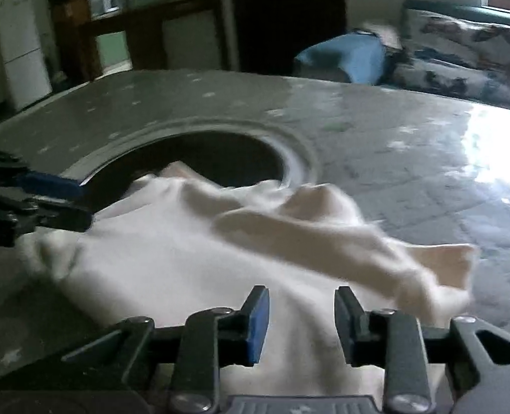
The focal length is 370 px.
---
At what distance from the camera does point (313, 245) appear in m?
Roughly 0.222 metres

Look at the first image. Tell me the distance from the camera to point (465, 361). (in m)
Roughly 0.065 metres

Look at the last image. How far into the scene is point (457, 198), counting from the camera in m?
Roughly 0.278 metres

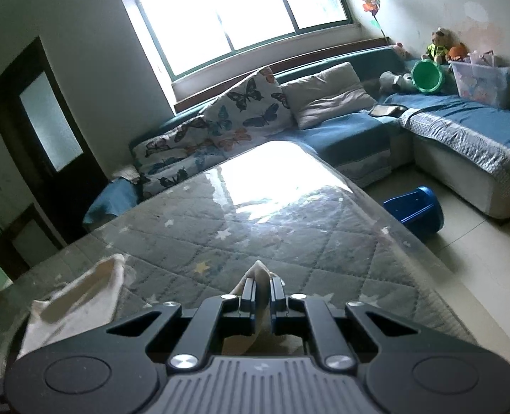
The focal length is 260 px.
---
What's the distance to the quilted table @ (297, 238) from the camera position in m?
Roughly 0.274 metres

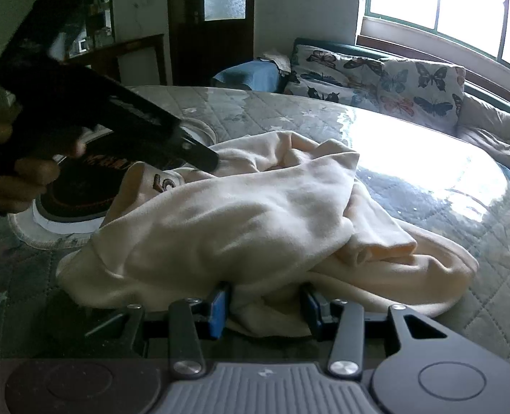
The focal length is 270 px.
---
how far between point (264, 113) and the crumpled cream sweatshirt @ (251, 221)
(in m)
Roughly 0.327 metres

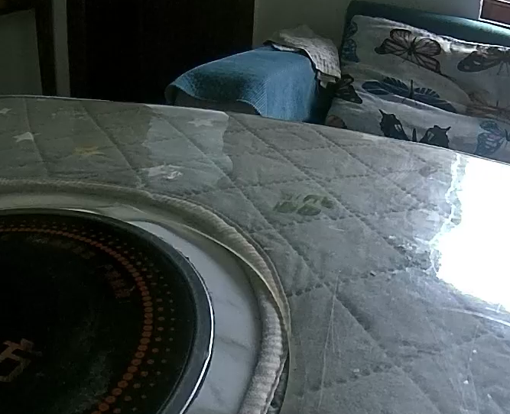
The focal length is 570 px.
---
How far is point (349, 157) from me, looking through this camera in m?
Roughly 0.411 metres

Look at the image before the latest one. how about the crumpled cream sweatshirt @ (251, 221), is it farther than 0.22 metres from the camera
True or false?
False

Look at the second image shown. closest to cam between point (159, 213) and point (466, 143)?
Point (159, 213)

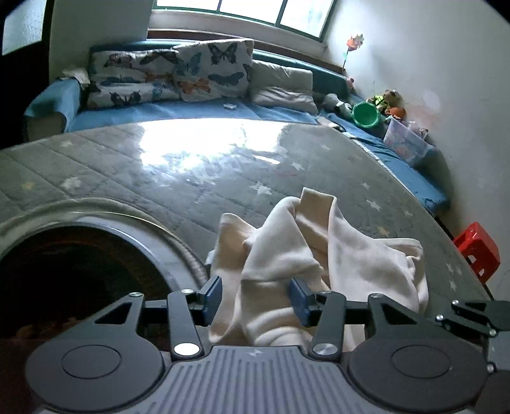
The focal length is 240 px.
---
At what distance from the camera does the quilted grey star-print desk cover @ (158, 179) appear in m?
Roughly 0.291 metres

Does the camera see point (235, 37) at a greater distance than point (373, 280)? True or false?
True

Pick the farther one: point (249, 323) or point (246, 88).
Point (246, 88)

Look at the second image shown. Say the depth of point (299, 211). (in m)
Roughly 0.313 metres

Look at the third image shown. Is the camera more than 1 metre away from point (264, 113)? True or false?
False

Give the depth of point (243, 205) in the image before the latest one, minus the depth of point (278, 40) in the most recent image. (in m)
-1.690 metres

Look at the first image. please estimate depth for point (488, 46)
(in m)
Roughly 1.274 metres

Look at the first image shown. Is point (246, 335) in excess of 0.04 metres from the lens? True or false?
True

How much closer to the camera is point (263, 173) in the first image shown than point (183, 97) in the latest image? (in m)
0.987 metres

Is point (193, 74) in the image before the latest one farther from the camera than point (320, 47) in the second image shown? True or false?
False

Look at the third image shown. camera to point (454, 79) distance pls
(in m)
Roughly 1.162 metres

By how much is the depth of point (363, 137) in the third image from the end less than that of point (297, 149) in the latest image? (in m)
0.079 metres

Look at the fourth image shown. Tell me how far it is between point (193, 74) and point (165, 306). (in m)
Roughly 1.109 metres

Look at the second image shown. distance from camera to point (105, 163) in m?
Roughly 1.913 metres

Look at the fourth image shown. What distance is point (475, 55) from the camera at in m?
Roughly 1.520 metres

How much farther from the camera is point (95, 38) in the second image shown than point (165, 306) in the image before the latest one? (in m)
1.216 metres

